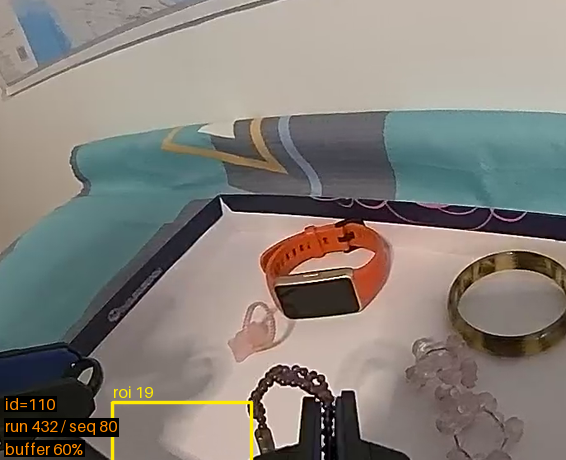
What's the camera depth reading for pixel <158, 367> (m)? 0.269 meters.
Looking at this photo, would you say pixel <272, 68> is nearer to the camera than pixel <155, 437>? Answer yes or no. No
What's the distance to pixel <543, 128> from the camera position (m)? 0.267 meters, roughly.
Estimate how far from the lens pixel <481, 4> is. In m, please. Somewhere near 0.261 meters.
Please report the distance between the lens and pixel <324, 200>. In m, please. The depth is 0.296 meters.
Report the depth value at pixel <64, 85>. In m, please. Looks like 0.577 meters.
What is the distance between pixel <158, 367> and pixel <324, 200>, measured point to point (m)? About 0.135 meters, straight-line.
